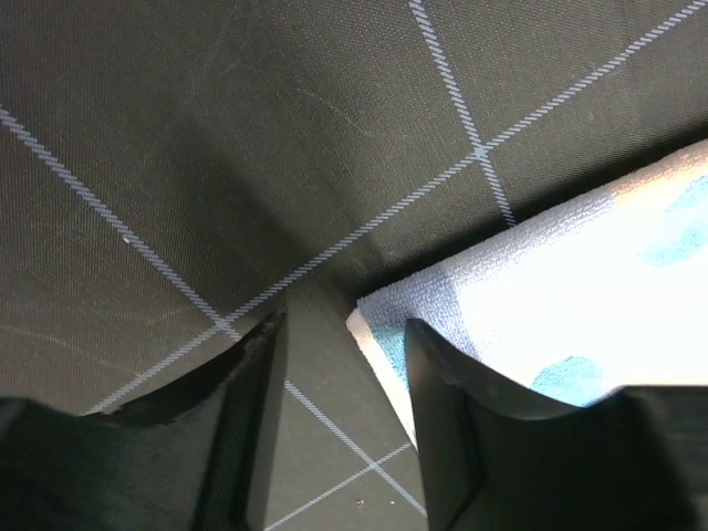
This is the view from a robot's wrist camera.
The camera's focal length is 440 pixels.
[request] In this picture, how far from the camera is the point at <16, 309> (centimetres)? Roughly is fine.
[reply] Roughly 13 centimetres from the viewpoint.
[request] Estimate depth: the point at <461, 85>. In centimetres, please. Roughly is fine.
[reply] I'd estimate 13 centimetres.
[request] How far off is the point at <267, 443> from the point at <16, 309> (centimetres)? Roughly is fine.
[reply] approx 9 centimetres
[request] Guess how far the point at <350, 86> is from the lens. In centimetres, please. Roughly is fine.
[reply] The camera is 12 centimetres from the point at <350, 86>.
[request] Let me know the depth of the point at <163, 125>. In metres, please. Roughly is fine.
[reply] It's 0.12 metres away.
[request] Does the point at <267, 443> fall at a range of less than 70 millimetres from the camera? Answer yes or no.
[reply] no
